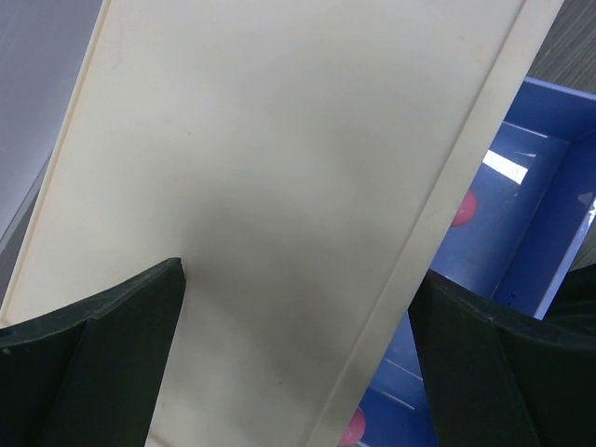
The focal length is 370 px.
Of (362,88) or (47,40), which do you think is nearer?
(362,88)

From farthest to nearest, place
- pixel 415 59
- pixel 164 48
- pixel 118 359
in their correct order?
pixel 164 48, pixel 415 59, pixel 118 359

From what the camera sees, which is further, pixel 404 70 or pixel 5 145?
pixel 5 145

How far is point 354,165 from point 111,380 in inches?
3.84

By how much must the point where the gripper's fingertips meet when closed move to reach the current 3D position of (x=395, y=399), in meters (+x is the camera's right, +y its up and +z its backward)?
(0.094, -0.148, -0.192)

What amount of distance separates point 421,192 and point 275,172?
53 mm

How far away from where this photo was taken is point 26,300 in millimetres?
171

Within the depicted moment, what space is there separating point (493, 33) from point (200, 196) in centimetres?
11.7

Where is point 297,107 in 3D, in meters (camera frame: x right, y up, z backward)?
(0.000, 0.044, -0.135)

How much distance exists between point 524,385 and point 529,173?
0.273 meters

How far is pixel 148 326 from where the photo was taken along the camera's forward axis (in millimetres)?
113

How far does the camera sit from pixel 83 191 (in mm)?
163

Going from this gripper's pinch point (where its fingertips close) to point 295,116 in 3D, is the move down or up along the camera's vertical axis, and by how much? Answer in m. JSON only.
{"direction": "up", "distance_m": 0.057}

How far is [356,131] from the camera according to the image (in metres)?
0.128

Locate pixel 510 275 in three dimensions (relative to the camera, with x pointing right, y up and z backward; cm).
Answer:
(16.4, -3.9, -27.9)

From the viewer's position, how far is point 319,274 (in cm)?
13.2

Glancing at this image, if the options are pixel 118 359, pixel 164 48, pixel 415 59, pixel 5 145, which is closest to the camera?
pixel 118 359

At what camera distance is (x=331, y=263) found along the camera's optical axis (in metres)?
0.131

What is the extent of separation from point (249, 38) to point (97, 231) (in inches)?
4.12

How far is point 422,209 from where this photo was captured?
121mm

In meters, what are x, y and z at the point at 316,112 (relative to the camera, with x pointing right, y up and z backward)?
(0.006, 0.041, -0.133)

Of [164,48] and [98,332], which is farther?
[164,48]

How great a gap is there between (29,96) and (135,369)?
19.07 inches

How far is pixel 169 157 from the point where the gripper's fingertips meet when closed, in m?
0.068

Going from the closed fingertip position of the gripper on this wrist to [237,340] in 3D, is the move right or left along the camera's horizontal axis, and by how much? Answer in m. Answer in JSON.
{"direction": "left", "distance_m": 0.021}

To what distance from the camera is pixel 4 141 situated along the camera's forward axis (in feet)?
1.492

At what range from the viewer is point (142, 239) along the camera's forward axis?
154 mm
